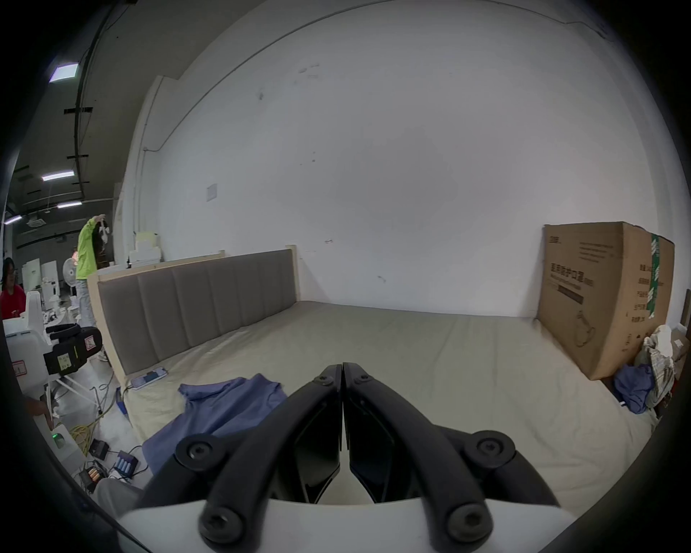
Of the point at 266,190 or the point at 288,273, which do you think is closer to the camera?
the point at 288,273

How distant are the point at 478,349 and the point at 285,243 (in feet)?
4.308

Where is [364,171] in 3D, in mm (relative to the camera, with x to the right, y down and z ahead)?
(106, -614, 1082)

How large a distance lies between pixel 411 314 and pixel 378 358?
441mm

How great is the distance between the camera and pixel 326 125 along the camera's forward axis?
3.646 feet

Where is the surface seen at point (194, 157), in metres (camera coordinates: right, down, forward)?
(-1.875, -1.483, 1.799)

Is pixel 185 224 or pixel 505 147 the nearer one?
pixel 505 147

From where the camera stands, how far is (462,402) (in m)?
0.400

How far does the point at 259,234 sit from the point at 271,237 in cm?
13.8

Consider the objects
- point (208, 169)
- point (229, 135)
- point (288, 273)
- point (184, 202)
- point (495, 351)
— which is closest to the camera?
point (495, 351)

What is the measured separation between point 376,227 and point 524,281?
892 mm

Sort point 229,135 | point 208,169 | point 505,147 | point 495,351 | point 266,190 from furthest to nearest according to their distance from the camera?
point 208,169 > point 229,135 > point 266,190 > point 505,147 > point 495,351

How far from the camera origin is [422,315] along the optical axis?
1.008m

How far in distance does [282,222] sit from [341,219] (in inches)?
18.34

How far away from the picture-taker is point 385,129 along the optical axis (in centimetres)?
97.2

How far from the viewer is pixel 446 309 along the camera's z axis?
1.037m

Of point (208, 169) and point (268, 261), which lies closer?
point (268, 261)

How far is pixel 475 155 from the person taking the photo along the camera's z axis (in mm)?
807

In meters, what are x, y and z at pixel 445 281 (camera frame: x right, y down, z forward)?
(0.536, 0.024, 1.014)

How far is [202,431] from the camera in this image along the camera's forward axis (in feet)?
1.006

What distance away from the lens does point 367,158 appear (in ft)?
3.470

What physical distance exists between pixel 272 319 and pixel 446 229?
40.88 inches

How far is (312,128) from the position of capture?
1152mm
